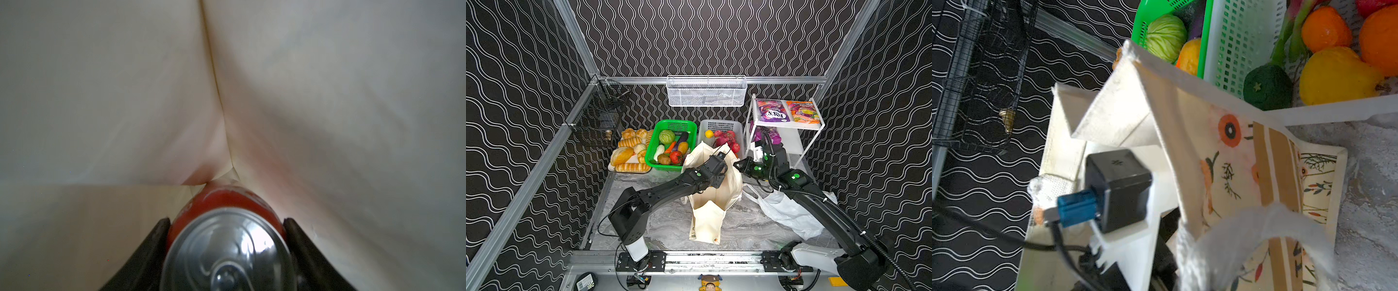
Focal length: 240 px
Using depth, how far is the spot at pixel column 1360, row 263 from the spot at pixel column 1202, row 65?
12.4 inches.
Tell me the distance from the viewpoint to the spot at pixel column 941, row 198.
22.7 inches.
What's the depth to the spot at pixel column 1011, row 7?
23.1 inches.
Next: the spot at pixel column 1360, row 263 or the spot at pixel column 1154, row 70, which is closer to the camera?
The spot at pixel column 1154, row 70.
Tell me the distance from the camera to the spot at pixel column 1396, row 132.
9.2 inches.
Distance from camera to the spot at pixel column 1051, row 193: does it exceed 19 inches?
No.
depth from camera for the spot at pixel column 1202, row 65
14.6 inches.
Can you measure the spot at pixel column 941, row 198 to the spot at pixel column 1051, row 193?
20.5 inches.
